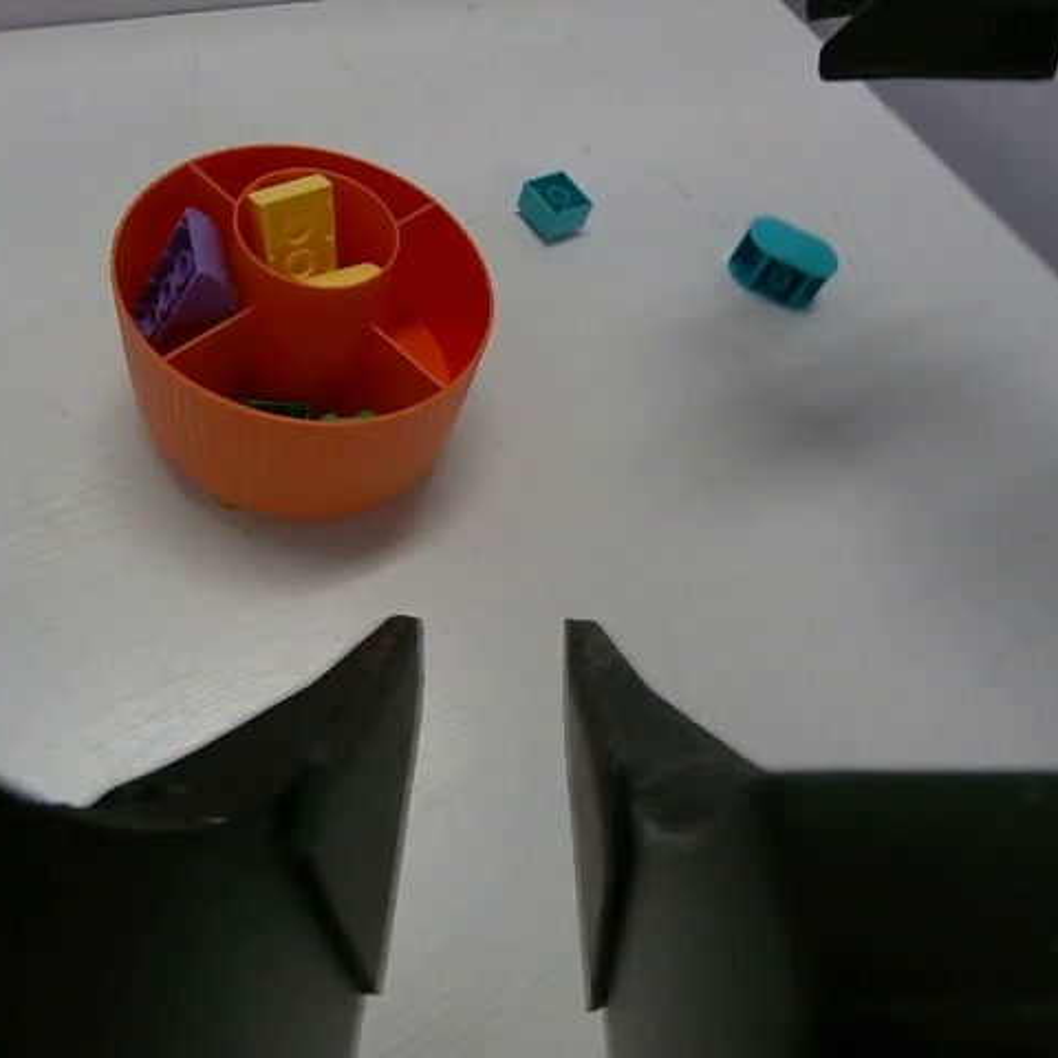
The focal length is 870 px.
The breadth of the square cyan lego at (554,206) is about 40 mm.
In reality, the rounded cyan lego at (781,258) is 62 mm wide.
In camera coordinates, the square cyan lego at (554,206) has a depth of 524 mm.
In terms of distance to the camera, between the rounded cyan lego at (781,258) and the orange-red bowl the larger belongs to the rounded cyan lego.
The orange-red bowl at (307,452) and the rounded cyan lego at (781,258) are 354 mm apart.
